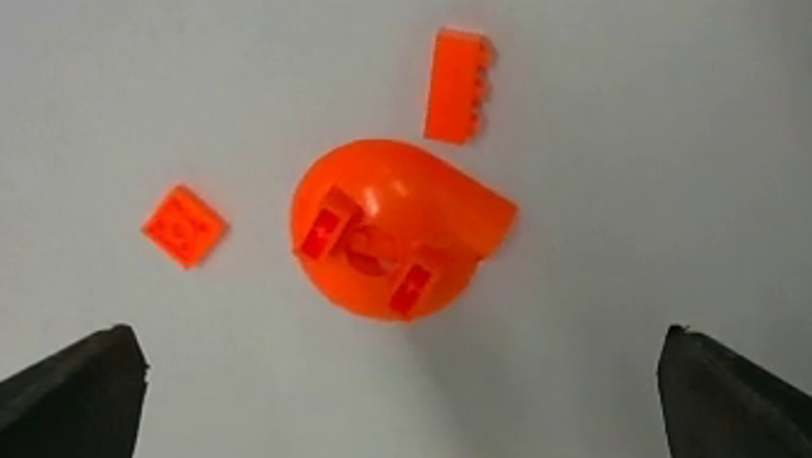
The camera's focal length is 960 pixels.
Prompt: Is the rounded orange lego at column 394, row 231 at a distance of less than 0.03 meters from the tips of the gripper fingers? Write 1 for yes and 0 for no.
Response: 0

